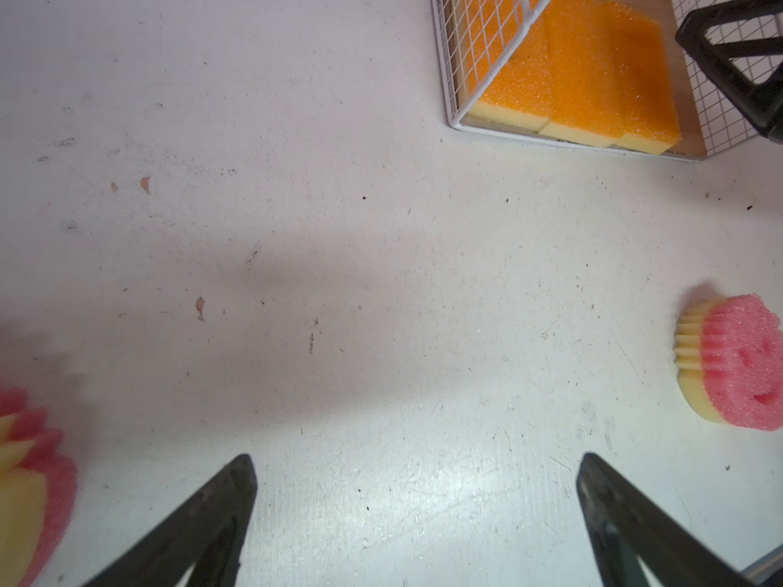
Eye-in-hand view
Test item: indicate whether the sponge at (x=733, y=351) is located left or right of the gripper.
right

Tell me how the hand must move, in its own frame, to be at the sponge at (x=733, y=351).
0.257 m to the right, 0.072 m down and 0.149 m forward

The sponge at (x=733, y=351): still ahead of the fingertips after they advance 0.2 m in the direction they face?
No

